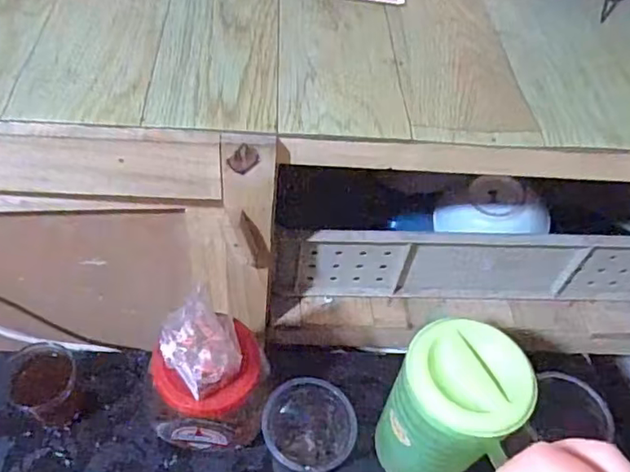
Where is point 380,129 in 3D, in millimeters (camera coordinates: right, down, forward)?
(60, -99, 533)

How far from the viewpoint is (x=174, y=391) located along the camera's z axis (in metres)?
0.539

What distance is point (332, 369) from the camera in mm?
767

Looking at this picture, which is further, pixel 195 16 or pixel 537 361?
pixel 537 361

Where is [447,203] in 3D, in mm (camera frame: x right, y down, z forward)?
(185, -45, 808)

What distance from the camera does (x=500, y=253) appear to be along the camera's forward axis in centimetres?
76.6

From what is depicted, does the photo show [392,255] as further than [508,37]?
Yes

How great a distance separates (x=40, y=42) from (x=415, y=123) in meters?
0.389

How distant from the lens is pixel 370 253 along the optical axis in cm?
75.1

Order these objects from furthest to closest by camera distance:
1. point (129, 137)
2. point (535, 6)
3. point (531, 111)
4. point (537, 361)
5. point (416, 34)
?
point (537, 361) > point (535, 6) > point (416, 34) > point (531, 111) > point (129, 137)

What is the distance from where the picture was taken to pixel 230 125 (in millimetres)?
518

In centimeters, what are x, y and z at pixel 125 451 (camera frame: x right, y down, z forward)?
(-21.0, 24.0, 62.1)

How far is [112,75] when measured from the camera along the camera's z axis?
54.8cm

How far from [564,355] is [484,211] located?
8.76 inches

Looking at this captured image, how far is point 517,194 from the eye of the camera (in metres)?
0.785

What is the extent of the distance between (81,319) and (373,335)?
44.3cm

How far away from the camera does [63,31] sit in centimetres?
58.5

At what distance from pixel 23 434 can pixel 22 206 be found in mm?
253

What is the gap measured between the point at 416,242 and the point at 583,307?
29.2cm

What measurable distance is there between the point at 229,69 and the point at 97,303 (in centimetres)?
46.8

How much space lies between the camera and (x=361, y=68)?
23.38 inches

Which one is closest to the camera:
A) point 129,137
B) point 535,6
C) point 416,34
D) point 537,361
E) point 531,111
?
point 129,137

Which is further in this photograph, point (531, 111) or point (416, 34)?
point (416, 34)
